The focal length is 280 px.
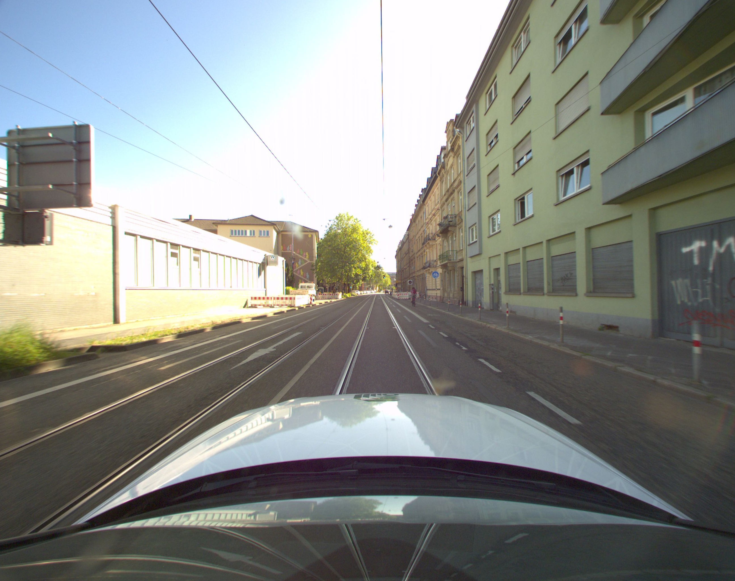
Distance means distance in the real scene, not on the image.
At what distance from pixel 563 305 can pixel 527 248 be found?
3.92 m

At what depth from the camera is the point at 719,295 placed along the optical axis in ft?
20.4

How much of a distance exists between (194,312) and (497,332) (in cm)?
1886

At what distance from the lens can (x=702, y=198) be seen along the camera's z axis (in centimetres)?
648

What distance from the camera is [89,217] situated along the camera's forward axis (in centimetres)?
1195

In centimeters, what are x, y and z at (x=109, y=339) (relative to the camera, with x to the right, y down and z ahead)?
(-841, 160, 879)

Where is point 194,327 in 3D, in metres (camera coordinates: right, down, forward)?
(-8.04, 1.72, 12.41)

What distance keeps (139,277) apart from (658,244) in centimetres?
2133

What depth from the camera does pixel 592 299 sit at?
31.5 ft

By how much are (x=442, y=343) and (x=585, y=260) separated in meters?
6.59

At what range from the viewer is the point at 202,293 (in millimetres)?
19736

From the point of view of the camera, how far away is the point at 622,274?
8.68 meters

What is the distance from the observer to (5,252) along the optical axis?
9.26 meters

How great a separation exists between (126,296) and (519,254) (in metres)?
20.3

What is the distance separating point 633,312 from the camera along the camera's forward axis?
8.09 m

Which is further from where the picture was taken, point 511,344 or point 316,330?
point 316,330

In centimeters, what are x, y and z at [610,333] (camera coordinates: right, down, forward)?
(732, 137, 848)

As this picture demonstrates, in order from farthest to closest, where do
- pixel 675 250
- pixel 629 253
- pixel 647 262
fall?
pixel 629 253
pixel 647 262
pixel 675 250

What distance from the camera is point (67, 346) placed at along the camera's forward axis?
6.62 meters

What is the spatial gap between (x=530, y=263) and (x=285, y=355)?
41.6ft

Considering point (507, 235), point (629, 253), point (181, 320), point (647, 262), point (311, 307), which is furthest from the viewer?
point (311, 307)

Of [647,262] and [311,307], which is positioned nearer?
[647,262]

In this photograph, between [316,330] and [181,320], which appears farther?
[181,320]
